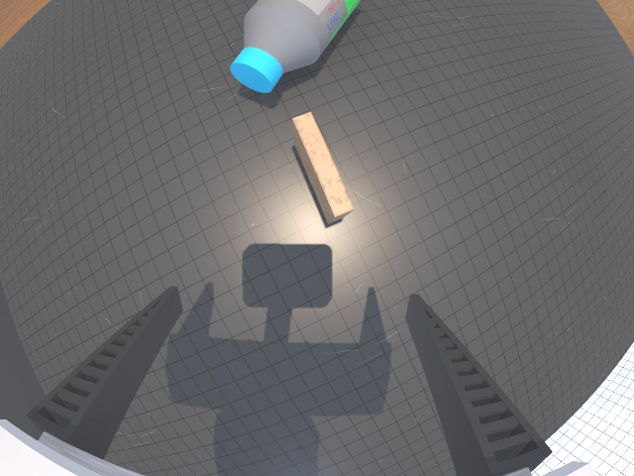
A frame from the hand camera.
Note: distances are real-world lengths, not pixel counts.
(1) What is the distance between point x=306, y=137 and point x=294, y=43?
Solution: 6.2cm
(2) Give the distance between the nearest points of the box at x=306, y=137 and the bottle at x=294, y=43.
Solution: 3.0cm
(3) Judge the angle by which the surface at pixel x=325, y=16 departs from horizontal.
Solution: 53 deg
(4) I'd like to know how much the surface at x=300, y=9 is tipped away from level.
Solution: 23 deg
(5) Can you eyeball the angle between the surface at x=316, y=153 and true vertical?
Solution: 90 deg
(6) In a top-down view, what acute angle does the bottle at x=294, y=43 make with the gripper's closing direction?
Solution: 64 deg
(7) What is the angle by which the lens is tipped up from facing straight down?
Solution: 3 deg
